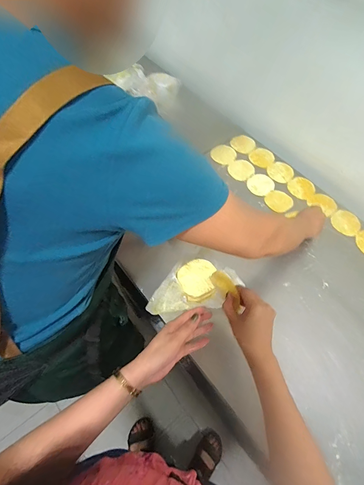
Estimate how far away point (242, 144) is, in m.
0.915
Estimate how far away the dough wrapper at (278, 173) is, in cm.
87.0
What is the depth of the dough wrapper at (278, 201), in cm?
81.0
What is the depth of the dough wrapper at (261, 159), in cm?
89.4
